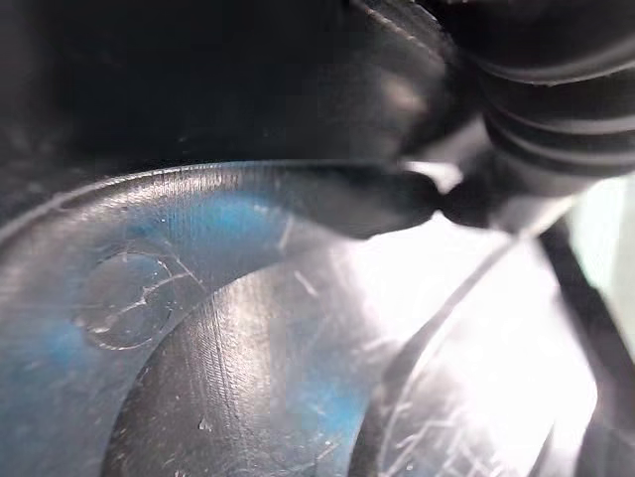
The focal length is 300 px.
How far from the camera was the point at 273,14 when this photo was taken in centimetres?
5.7

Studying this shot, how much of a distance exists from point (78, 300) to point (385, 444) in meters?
0.082

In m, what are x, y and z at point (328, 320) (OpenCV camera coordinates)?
(0.000, 0.020, 0.083)

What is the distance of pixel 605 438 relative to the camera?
4.50 inches

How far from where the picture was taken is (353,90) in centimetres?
7.0

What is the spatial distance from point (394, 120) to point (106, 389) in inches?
3.53

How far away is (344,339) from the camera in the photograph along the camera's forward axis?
0.277 ft

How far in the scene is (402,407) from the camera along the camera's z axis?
0.085m

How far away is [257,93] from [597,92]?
0.209 ft

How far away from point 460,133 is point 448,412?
0.266ft

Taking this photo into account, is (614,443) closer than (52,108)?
No

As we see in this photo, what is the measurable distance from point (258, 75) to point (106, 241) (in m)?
0.049

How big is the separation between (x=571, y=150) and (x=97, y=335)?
0.108 m

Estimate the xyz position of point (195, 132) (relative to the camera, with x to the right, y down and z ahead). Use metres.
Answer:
(-0.029, -0.025, 0.064)

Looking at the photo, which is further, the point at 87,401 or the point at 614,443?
the point at 614,443

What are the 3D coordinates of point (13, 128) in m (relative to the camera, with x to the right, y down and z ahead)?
(-0.057, -0.021, 0.052)

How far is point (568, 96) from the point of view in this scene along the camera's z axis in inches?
2.23

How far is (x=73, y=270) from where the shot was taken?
0.064 m

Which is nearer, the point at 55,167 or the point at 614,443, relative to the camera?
the point at 55,167

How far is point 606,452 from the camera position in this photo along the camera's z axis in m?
0.112

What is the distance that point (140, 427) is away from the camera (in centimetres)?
6.3
